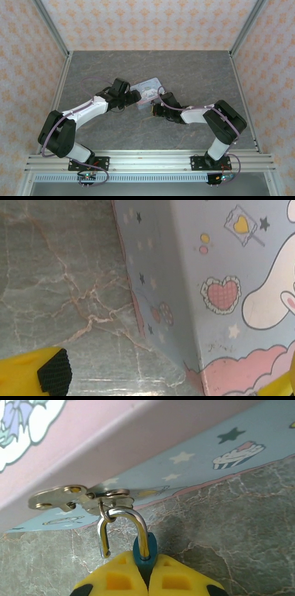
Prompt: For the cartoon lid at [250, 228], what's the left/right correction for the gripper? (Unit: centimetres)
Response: Right by 2.8 cm.

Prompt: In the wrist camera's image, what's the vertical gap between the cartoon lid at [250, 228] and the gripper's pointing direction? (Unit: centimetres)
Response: Up by 3.3 cm.

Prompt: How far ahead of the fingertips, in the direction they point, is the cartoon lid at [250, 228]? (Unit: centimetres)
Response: 3.8 cm.

